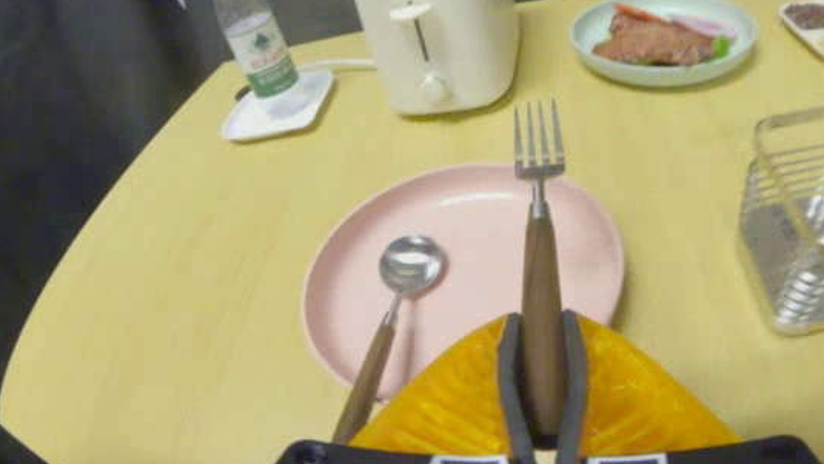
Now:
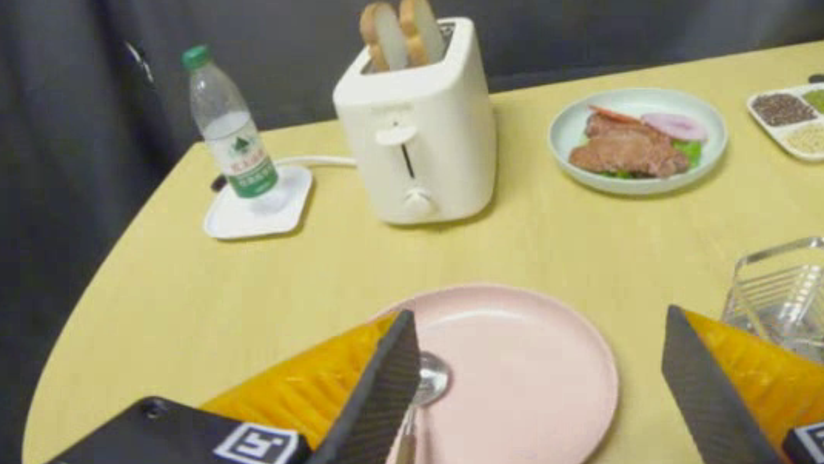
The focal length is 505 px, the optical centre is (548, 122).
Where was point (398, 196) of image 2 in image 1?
[412, 80]
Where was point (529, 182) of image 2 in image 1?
[549, 76]
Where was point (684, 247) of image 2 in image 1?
[707, 137]
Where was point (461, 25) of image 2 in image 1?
out of view
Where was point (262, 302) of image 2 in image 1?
[269, 196]
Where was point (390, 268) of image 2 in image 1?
[402, 159]
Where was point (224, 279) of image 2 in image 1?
[235, 178]
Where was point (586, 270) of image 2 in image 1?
[601, 157]
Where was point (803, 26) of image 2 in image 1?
out of view
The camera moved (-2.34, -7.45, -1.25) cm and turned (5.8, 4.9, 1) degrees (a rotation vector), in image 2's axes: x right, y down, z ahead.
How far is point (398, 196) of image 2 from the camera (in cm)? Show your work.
Same point in image 1: (412, 80)
Lens distortion: too large to triangulate
Depth ≈ 47.6 cm
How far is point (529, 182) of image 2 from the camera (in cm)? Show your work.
Same point in image 1: (549, 76)
Lens distortion: too large to triangulate
Depth ≈ 55.6 cm
